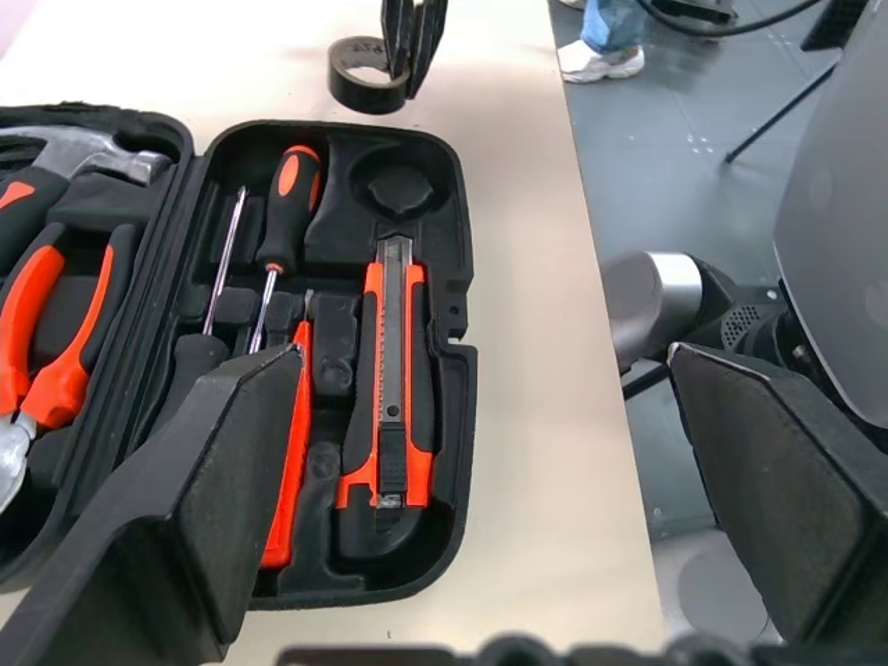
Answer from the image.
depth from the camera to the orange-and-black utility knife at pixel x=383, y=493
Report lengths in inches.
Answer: 9
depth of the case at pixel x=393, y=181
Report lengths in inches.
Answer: 12
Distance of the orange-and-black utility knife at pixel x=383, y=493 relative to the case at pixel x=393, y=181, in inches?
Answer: 7
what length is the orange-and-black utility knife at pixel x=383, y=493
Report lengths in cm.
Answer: 14
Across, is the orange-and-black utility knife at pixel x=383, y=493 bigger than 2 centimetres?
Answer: Yes.
